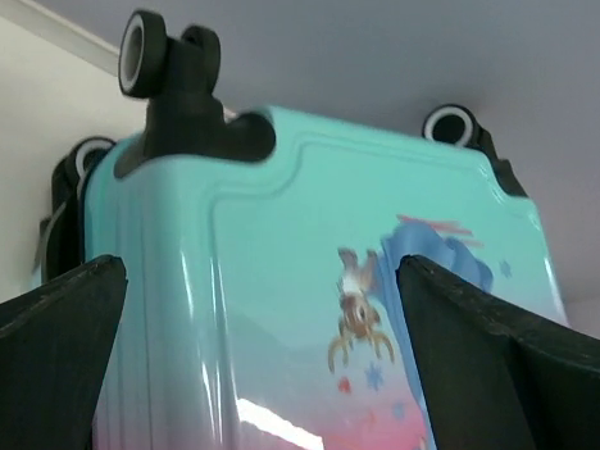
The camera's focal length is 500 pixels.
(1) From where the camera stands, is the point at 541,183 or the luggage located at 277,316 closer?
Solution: the luggage located at 277,316
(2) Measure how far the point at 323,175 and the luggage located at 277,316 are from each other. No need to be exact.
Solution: ~97 millimeters
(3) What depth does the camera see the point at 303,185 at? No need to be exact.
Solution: ~301 millimeters
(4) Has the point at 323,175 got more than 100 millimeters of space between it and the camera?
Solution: yes
